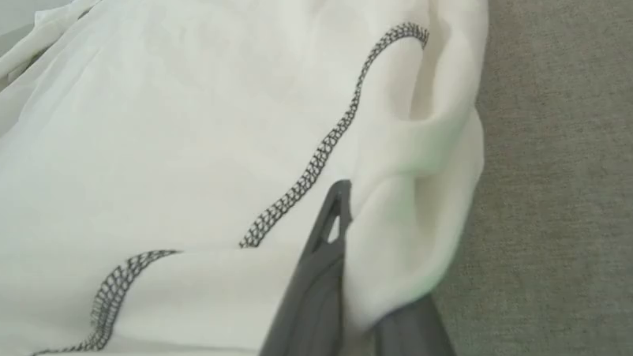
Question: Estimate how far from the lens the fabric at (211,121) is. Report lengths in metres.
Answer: It's 0.220 metres away.

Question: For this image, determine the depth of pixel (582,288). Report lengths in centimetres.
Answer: I'd say 12.8 centimetres.

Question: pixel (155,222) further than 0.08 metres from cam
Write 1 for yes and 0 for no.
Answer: 1

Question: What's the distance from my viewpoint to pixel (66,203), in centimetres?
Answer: Its depth is about 23.3 centimetres.

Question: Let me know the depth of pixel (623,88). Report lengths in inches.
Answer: About 5.8 inches.

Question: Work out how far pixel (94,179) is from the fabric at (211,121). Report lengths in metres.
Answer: About 0.078 metres.

